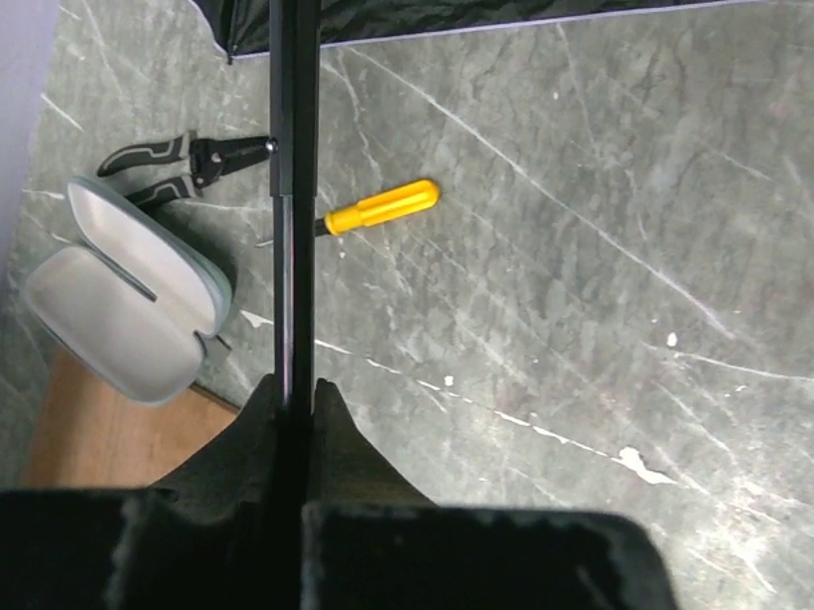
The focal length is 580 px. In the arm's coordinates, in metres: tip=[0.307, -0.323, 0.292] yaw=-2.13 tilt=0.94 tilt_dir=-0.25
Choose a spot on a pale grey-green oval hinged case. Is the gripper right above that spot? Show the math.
Pale grey-green oval hinged case: at (128, 295)
Where the gripper would land: (475, 344)
Gap right in the picture ≈ -0.296 m
Gap up in the picture ≈ 0.035 m
Picture right, in the arm's axes = (cos(yaw), sin(yaw)) = (cos(-2.13), sin(-2.13)) = (-0.531, -0.848)
Picture up, in the arm's axes = (-sin(yaw), cos(yaw)) = (0.848, -0.531)
Move = gap right × picture right + gap up × picture up = -0.296 × (-0.531, -0.848) + 0.035 × (0.848, -0.531) = (0.187, 0.232) m
Goal = tip + move = (0.307, -0.323) + (0.187, 0.232) = (0.494, -0.091) m
Length of the move = √(0.187² + 0.232²) = 0.298 m
Lined up (within 0.02 m)? 0.298 ≥ 0.02, so no
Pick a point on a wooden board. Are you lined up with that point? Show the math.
Wooden board: at (108, 442)
Where the gripper would land: (475, 344)
Gap right in the picture ≈ -0.323 m
Gap up in the picture ≈ -0.097 m
Picture right, in the arm's axes = (cos(yaw), sin(yaw)) = (cos(-2.13), sin(-2.13)) = (-0.531, -0.848)
Picture up, in the arm's axes = (-sin(yaw), cos(yaw)) = (0.848, -0.531)
Move = gap right × picture right + gap up × picture up = -0.323 × (-0.531, -0.848) + (-0.097) × (0.848, -0.531) = (0.089, 0.325) m
Goal = tip + move = (0.307, -0.323) + (0.089, 0.325) = (0.396, 0.002) m
Length of the move = √(0.089² + 0.325²) = 0.337 m
Lined up (within 0.02 m)? 0.337 ≥ 0.02, so no
